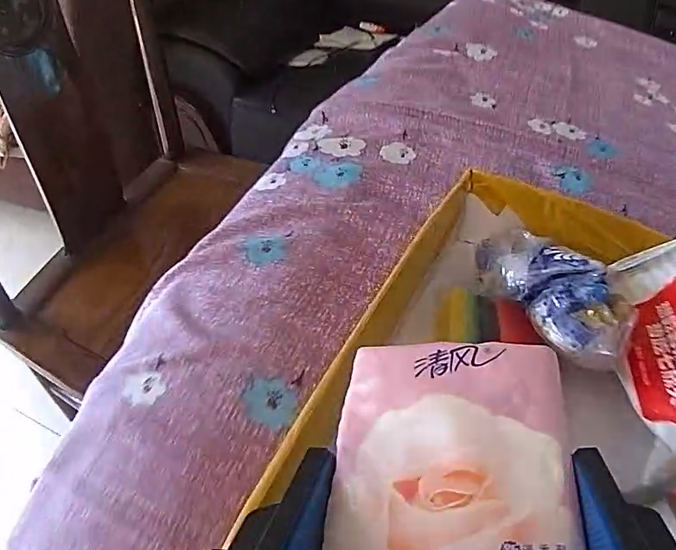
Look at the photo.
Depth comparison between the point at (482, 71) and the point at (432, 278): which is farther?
Of the point at (482, 71) and the point at (432, 278), the one farther from the camera is the point at (482, 71).
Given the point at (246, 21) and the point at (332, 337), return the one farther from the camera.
Between the point at (246, 21) and the point at (332, 337), the more distant from the lens is the point at (246, 21).
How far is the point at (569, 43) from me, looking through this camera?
Along the camera's viewing axis, the point at (569, 43) is 491 mm out.
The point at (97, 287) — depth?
Seen from the camera, the point at (97, 287) lies at a depth of 630 mm.
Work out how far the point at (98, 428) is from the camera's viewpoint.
Measured from the camera, the point at (98, 428) is 196 mm away.
